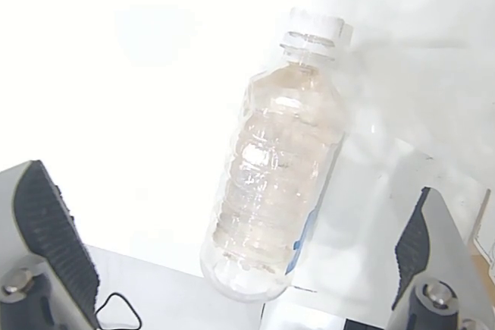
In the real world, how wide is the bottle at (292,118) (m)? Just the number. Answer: 0.058
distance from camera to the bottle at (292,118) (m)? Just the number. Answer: 0.195
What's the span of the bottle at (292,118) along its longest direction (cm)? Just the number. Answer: 17.5
